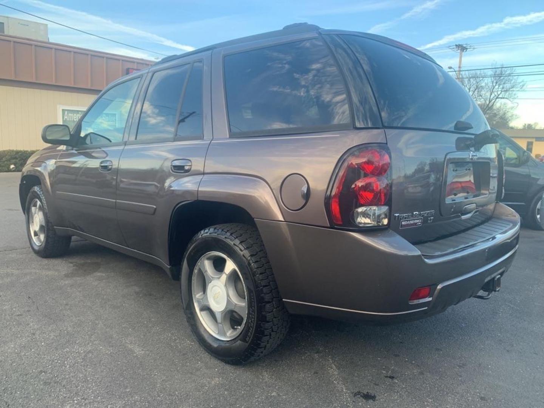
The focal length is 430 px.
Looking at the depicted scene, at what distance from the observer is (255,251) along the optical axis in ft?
7.84

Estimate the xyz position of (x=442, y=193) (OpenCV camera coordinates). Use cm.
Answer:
(94, -6, 236)

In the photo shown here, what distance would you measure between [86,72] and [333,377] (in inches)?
715

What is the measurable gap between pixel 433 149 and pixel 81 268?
3.63 metres

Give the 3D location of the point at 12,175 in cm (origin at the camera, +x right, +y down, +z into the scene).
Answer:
(-923, -100, 1528)

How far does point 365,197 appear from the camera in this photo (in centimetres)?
203

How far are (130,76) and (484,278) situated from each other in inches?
126

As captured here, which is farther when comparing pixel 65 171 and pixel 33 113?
pixel 33 113

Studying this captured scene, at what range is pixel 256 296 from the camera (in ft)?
7.70

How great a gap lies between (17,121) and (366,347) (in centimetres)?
1784

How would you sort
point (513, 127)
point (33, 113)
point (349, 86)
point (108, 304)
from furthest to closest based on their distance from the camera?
point (513, 127) → point (33, 113) → point (108, 304) → point (349, 86)

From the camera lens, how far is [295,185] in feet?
7.11

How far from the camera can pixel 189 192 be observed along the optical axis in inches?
106

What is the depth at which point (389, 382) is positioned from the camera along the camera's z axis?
96.2 inches

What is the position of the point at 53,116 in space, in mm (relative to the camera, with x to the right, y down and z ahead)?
(-8895, -3538, 17469)

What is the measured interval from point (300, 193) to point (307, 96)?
0.57 metres

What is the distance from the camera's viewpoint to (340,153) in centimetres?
206

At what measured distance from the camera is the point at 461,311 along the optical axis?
138 inches

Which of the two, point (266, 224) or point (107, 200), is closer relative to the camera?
point (266, 224)

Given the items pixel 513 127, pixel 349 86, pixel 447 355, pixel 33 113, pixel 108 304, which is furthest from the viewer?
pixel 513 127

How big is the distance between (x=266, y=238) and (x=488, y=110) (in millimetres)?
51501

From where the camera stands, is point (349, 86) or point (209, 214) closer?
point (349, 86)

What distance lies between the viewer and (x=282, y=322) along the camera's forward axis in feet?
7.93
